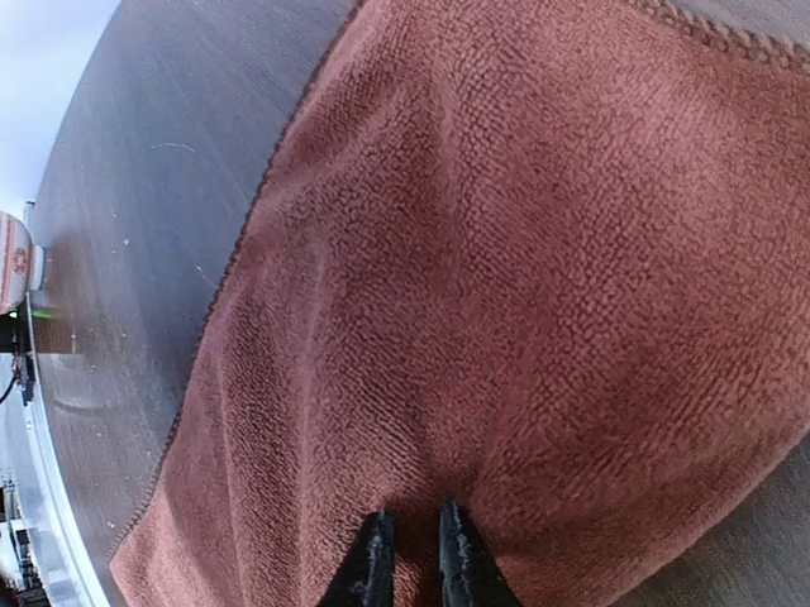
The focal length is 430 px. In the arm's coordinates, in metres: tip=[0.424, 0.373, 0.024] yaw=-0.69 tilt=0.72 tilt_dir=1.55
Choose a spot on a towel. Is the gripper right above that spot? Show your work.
Towel: pixel (532, 278)
Spot straight below the gripper: (418, 530)
Offset right in the picture ~ 0.028 m
Offset up in the picture ~ 0.057 m
Picture right, in the arm's axes = (cos(yaw), sin(yaw)) = (cos(-0.69), sin(-0.69)) = (0.771, -0.637)
Picture up, in the arm's axes = (-sin(yaw), cos(yaw)) = (0.637, 0.771)
Move = offset right * picture right + offset up * picture up = 0.028 * (0.771, -0.637) + 0.057 * (0.637, 0.771) = (0.058, 0.026) m
Goal = tip + move = (0.424, 0.373) + (0.058, 0.026) = (0.482, 0.399) m
Distance to move = sqrt(0.058**2 + 0.026**2) = 0.064 m
Lined up (within 0.02 m)? 0.064 >= 0.02, so no
